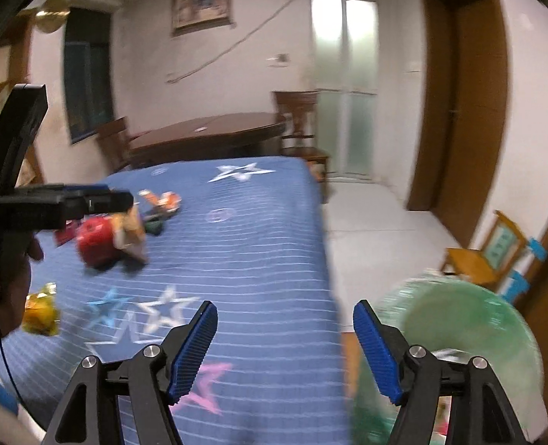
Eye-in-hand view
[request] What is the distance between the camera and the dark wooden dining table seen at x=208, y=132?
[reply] Maybe 46.0 inches.
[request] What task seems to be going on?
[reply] The gripper seems to be moving small items between the table and the green tub.
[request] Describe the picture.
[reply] A black gripper with blue fingertips is in front of a table covered with a blue star-patterned cloth, with small items on the left, a pale green tub on the right, and a wooden table and chairs behind.
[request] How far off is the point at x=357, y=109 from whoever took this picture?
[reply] Estimated at 84.9 inches.
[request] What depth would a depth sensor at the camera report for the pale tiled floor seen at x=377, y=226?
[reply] Around 67.4 inches.
